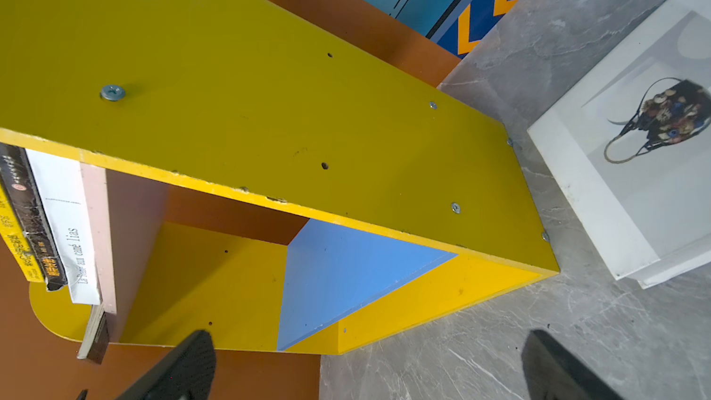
**Question:** Should the black cover near column 11, row 160 go left or right if it is to be horizontally centred in this photo?
**Answer:** right

**Question:** Going sideways, which direction moves the gripper toward the white book near column 58, row 172: right or left?
**Answer:** left

**Question:** Is it true that advancing the gripper 2 inches would make its fingertips overshoot the white book near column 58, row 172? True or false?
**Answer:** False.

**Question:** Would 5 inches of travel straight ahead put the fingertips further forward than the black cover near column 11, row 160? True or false?
**Answer:** True.

